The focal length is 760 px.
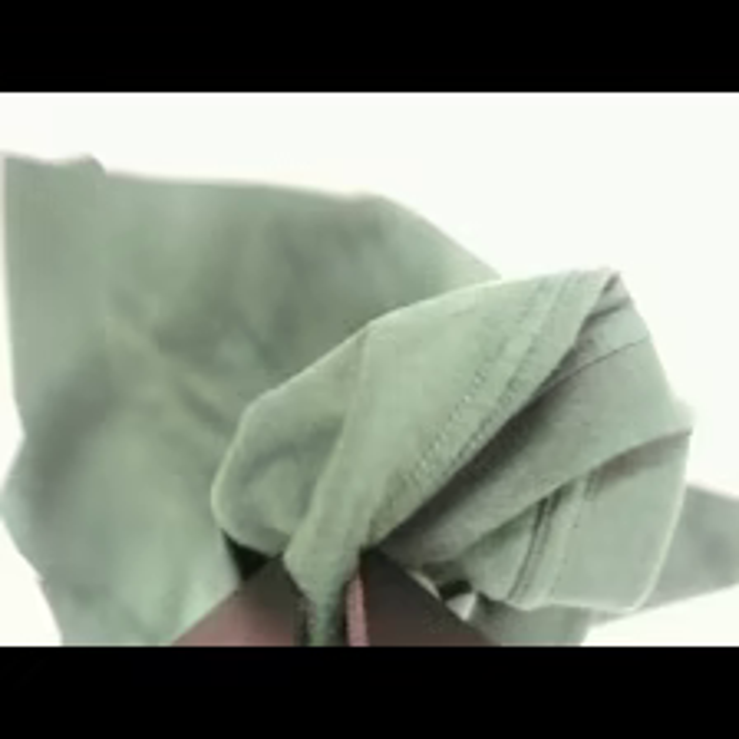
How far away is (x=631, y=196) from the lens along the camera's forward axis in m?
0.35

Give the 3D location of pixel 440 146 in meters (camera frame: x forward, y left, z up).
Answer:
(0.360, -0.057, 0.126)

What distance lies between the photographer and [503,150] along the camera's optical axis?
14.02 inches

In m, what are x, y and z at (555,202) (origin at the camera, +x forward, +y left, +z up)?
(0.351, -0.109, 0.096)

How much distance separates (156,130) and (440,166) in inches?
5.63

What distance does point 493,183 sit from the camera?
0.36 metres

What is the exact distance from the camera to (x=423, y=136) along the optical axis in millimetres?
362

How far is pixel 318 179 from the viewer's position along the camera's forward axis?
0.37 m

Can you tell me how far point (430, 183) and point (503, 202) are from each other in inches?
1.39

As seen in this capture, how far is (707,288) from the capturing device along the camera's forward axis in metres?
0.34

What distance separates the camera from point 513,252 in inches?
13.86

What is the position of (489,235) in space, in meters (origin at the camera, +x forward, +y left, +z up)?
(0.354, -0.079, 0.082)

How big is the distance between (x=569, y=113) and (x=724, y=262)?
0.320 feet

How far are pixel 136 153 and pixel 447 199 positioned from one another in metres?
0.16

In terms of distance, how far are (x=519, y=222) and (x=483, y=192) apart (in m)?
0.02

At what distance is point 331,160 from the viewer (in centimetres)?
36.7

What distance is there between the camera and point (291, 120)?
37.1 cm

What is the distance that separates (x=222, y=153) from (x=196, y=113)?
0.03 metres
